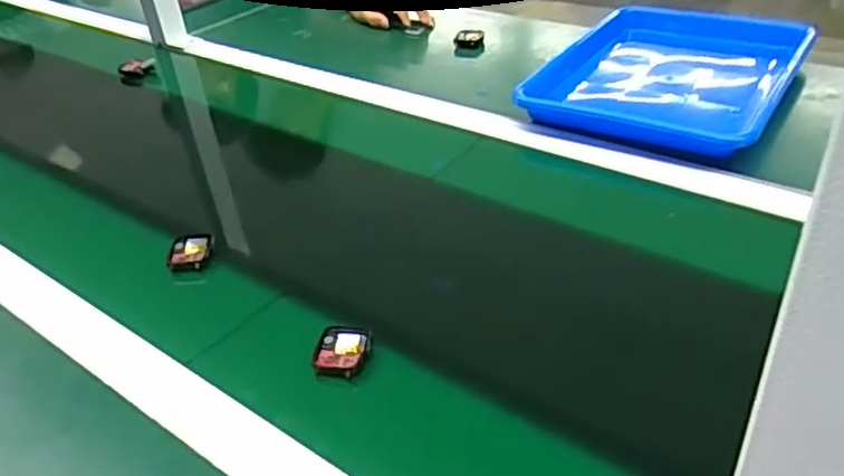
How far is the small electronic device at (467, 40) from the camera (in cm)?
99.0
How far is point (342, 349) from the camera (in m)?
0.516
